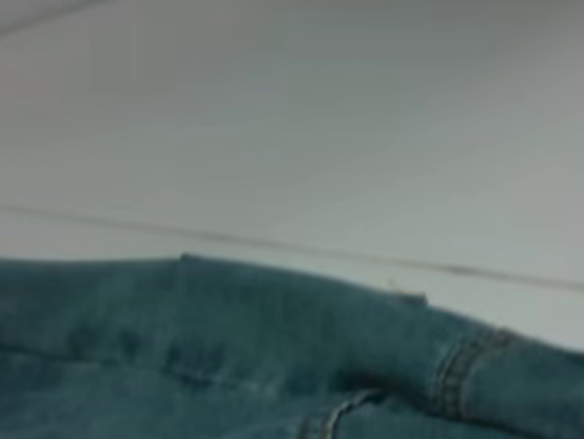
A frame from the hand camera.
Operator: With the spot at (570, 329) as zero, what's the depth of the spot at (88, 7), in m?
Robot: 0.830 m
Operator: the depth at the spot at (16, 186), in m?
Robot: 0.690 m
Operator: The spot at (2, 189) nearer to the lens than the spot at (152, 14)? Reply YES or NO.
Robot: YES
Operator: Which one is less deep in the scene, the spot at (88, 165) or the spot at (520, 245)?
Robot: the spot at (520, 245)
Operator: What's the distance between the spot at (16, 186) and the spot at (520, 245), in m?
Robot: 0.347 m
Operator: Could you work out the distance between the spot at (2, 189) and the spot at (570, 329), in m?
Robot: 0.410 m
